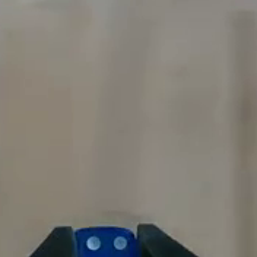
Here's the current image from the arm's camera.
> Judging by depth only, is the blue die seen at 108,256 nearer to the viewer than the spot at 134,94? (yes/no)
yes
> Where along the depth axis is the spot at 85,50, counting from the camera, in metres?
0.278 m
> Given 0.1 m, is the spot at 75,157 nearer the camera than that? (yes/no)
no
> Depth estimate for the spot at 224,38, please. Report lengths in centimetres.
29.6 cm
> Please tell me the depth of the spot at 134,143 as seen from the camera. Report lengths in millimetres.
259 mm
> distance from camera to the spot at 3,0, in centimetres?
28.3 cm
